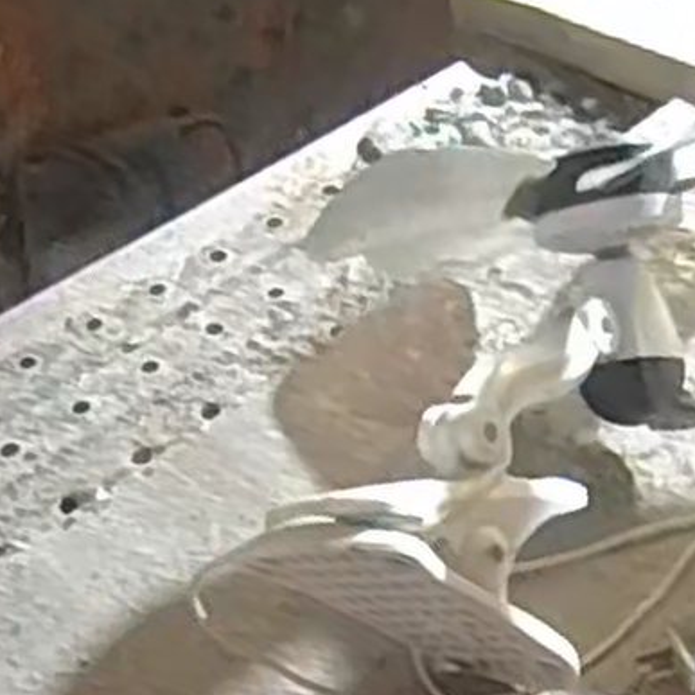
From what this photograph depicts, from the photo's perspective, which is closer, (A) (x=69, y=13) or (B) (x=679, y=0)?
(B) (x=679, y=0)

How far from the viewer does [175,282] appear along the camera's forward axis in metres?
0.904

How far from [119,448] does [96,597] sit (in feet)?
0.456

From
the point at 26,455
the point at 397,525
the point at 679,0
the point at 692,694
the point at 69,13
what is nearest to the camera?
the point at 397,525

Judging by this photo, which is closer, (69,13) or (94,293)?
(94,293)

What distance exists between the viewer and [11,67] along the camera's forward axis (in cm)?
139.5

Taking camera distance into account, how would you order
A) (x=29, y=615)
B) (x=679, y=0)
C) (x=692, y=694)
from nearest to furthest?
(x=692, y=694) → (x=29, y=615) → (x=679, y=0)

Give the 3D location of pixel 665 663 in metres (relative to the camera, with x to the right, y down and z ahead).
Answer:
(0.138, 0.137, 0.593)

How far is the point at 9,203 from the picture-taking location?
146.4 cm

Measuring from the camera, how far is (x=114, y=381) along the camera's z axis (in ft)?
2.722

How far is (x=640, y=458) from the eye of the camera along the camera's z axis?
700mm

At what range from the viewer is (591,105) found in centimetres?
104.1

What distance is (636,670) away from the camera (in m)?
0.592

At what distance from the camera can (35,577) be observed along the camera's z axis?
672 millimetres

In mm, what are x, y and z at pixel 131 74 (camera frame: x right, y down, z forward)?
(-234, -295, 1514)

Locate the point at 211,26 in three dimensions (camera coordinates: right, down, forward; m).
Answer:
(-0.153, -0.358, 1.568)

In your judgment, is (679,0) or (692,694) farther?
(679,0)

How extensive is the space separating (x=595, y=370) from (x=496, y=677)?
0.150m

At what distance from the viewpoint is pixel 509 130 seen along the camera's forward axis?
1.006 m

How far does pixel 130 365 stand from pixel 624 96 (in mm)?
447

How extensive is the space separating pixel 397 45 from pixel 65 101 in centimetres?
47.3

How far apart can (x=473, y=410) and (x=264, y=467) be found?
17.3 centimetres

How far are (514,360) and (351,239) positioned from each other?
0.312 ft
